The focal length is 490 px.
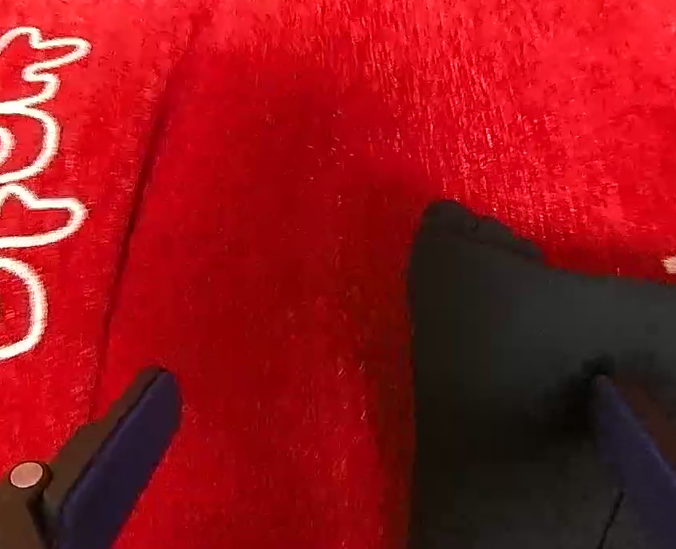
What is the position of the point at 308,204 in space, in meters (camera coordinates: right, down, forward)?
(-0.011, -0.025, 0.178)

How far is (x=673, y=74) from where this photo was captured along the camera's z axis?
0.187 meters

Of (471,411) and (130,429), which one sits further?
(471,411)

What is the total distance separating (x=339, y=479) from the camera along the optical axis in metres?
0.154

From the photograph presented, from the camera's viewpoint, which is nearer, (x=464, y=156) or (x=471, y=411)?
(x=471, y=411)

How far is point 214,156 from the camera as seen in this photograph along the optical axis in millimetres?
194

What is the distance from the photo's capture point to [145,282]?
185 mm

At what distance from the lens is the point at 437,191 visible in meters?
0.171

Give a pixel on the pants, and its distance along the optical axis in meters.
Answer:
[578,403], 0.113 meters

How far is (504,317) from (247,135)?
0.420 feet

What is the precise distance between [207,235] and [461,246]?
0.103 metres

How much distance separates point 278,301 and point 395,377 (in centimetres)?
4.8

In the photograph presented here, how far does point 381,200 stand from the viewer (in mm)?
173

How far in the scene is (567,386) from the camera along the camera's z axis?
0.113m

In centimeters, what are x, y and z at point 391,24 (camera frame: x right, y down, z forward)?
(2.2, -11.1, 19.9)

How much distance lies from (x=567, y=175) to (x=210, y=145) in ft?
0.471

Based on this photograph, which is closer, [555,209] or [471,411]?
[471,411]

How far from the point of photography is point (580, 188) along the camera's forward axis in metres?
0.168
